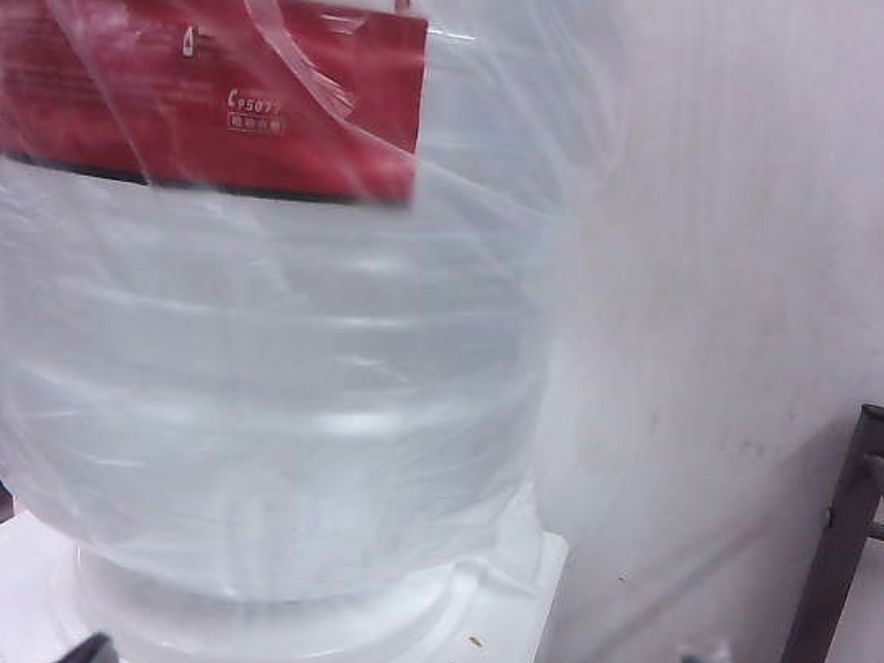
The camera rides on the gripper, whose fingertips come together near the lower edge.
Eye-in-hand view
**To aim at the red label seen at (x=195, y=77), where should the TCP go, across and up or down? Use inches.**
Correction is 2.7 inches left and 1.5 inches up.

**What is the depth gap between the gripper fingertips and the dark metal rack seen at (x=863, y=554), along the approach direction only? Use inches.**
The dark metal rack seen at (x=863, y=554) is 9.9 inches ahead.

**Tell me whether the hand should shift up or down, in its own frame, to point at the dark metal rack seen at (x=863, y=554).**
In gripper coordinates, pointing straight at the dark metal rack seen at (x=863, y=554) requires the gripper to move down.

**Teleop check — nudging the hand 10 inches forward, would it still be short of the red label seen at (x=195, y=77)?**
No.

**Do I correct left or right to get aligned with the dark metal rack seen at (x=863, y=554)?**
The answer is right.

